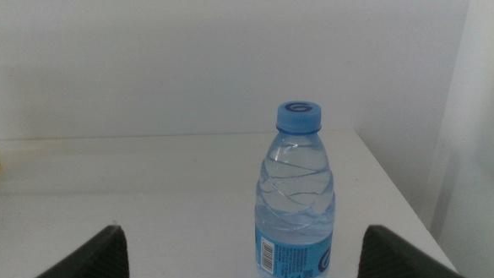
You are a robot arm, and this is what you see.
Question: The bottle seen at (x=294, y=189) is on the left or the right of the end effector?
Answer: right

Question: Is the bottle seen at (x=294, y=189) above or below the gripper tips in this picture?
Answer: above

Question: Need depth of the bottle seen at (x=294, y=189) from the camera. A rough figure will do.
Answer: approx. 28 cm

